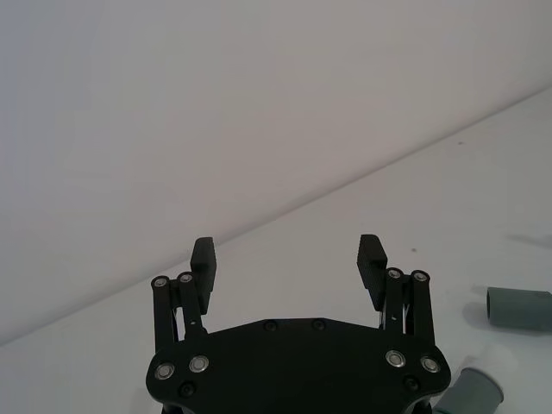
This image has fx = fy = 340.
1. How far does the pale wall located at (x=216, y=103) lie from the point of view of this shot?
Maybe 31.3 cm.
2. Report the depth value at the socket cuff located at (x=517, y=307).
I'd estimate 22.5 cm.
3. Measure the straight-line distance from the pale wall located at (x=216, y=103) to the spot at (x=254, y=309).
~18.6 cm
4. Has the spot at (x=463, y=286) got more than 11 cm of space between it and the camera?
Yes
5. How far into the scene is the spot at (x=67, y=288), counting from the camera?
It's 29.6 cm away.
